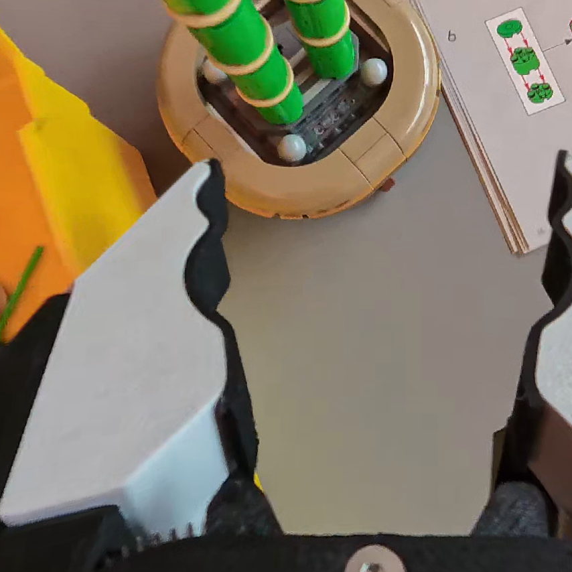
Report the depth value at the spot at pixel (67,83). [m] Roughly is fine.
I'd estimate 0.26 m.
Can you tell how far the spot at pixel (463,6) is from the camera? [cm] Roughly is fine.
Depth: 22 cm.
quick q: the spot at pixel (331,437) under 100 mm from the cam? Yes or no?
no
